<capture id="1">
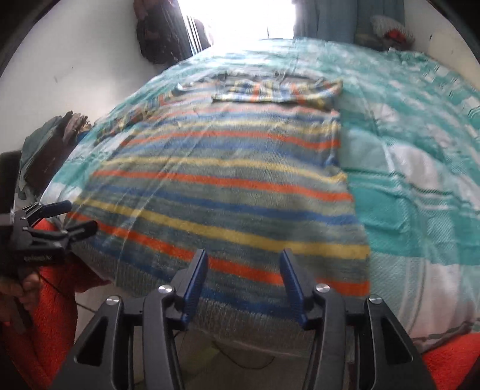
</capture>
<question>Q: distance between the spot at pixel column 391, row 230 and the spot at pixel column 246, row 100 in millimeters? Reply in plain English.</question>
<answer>distance from the spot at pixel column 391, row 230 to the spot at pixel column 246, row 100 is roughly 299 mm</answer>
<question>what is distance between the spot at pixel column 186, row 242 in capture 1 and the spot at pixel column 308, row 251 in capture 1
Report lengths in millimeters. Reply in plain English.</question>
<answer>The Euclidean distance from the spot at pixel column 186, row 242 in capture 1 to the spot at pixel column 308, row 251 in capture 1 measures 98 mm.</answer>
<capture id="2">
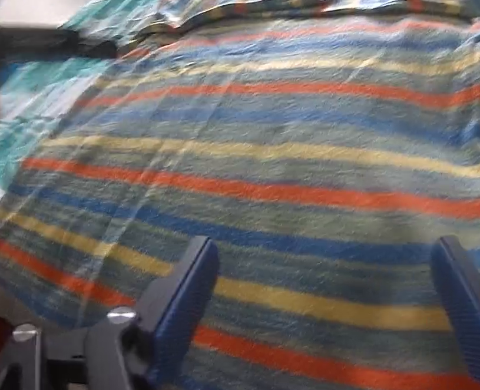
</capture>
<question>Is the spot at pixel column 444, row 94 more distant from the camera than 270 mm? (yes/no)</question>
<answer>no</answer>
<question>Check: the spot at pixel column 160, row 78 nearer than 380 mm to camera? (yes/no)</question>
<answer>yes</answer>
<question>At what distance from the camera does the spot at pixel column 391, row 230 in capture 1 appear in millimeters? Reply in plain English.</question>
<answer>The estimated depth of the spot at pixel column 391, row 230 in capture 1 from the camera is 117 mm.</answer>
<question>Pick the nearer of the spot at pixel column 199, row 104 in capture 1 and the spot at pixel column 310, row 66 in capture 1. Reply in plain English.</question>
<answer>Measured from the camera, the closer of the spot at pixel column 199, row 104 in capture 1 and the spot at pixel column 310, row 66 in capture 1 is the spot at pixel column 199, row 104 in capture 1.</answer>
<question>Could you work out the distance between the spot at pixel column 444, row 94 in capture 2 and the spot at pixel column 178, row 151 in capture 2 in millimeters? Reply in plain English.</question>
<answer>The actual distance between the spot at pixel column 444, row 94 in capture 2 and the spot at pixel column 178, row 151 in capture 2 is close to 168 mm.</answer>
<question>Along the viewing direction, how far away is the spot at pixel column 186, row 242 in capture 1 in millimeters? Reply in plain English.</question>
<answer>The spot at pixel column 186, row 242 in capture 1 sits 149 mm from the camera.</answer>
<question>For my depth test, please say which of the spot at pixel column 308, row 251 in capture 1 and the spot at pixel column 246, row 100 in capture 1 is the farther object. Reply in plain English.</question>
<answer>Depth comparison of the spot at pixel column 308, row 251 in capture 1 and the spot at pixel column 246, row 100 in capture 1: the farther is the spot at pixel column 246, row 100 in capture 1.</answer>
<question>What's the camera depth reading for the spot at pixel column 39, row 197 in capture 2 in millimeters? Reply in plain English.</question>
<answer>Seen from the camera, the spot at pixel column 39, row 197 in capture 2 lies at a depth of 250 mm.</answer>
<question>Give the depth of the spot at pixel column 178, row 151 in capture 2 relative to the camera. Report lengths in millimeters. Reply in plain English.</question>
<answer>The spot at pixel column 178, row 151 in capture 2 is at a depth of 228 mm.</answer>
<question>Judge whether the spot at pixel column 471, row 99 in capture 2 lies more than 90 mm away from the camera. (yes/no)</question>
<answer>yes</answer>
